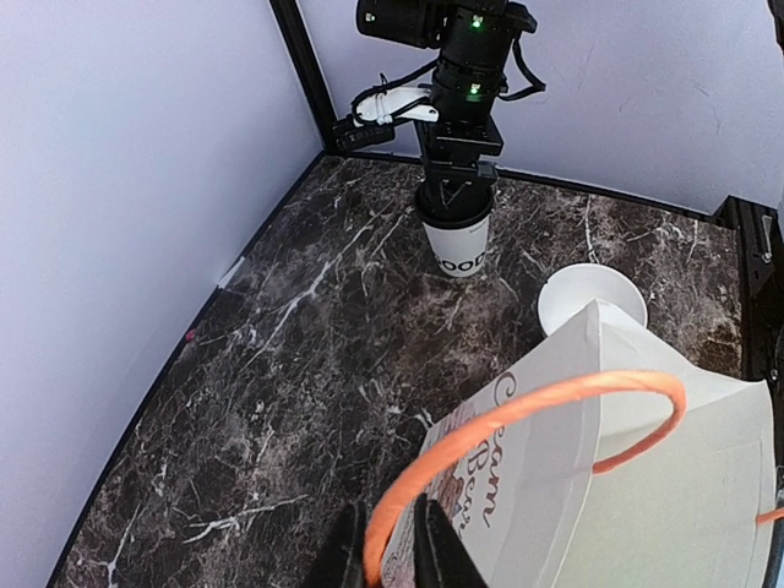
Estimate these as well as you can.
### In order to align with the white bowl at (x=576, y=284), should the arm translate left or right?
Pretty sure it's right.

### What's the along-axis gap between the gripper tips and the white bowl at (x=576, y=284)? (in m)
The white bowl at (x=576, y=284) is 0.329 meters ahead.

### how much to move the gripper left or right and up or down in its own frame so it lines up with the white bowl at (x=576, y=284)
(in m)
You'd move 0.206 meters to the right and 0.074 meters down.

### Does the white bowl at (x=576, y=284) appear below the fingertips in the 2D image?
No.

